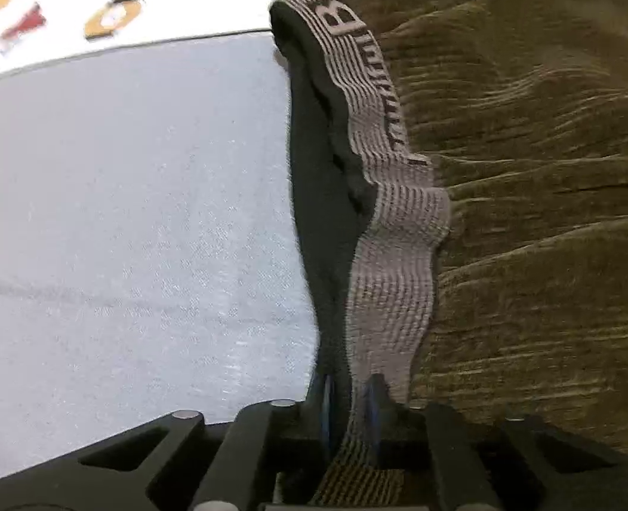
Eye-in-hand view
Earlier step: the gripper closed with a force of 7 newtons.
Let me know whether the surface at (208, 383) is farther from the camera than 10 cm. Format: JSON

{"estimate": true}

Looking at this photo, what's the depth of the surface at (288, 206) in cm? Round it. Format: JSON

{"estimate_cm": 25}

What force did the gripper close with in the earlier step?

7 newtons

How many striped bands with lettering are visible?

One

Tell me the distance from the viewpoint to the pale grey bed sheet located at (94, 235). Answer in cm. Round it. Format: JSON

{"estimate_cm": 26}

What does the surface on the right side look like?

Brown, wrinkled fabric

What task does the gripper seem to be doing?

Handling clothes or fabric

